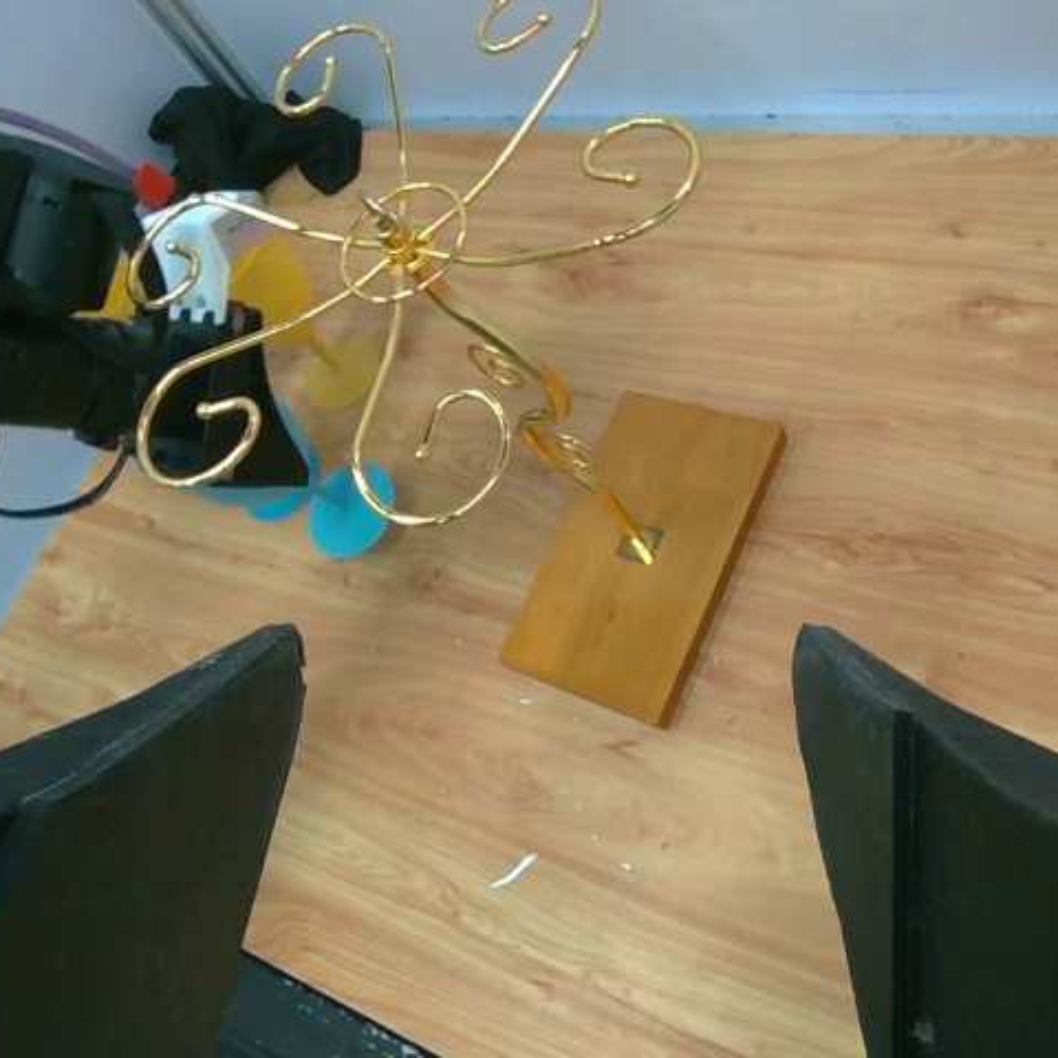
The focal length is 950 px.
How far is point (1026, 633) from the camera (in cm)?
53.4
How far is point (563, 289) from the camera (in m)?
0.765
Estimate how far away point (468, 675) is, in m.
0.647
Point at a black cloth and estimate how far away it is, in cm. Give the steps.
Position in the image: (236, 142)
Edges: (157, 142), (360, 137)
Size in the image = √((360 − 157)² + (142 − 137)²) = 203 px
Real size ≈ 19.3 cm
Depth = focal length × real size / size in the image = 950 × 19.3 / 203 = 90.3 cm
